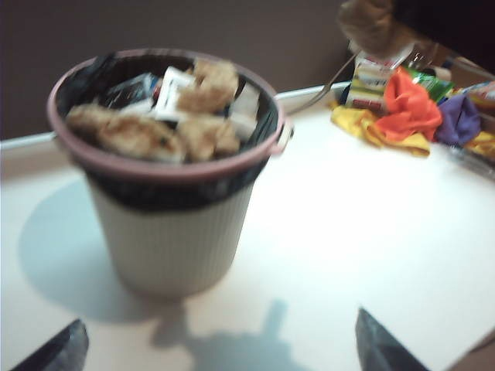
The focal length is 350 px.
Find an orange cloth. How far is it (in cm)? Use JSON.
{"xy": [408, 104], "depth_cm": 87.5}
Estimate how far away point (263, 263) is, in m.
0.567
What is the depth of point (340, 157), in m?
0.820
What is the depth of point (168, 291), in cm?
47.9
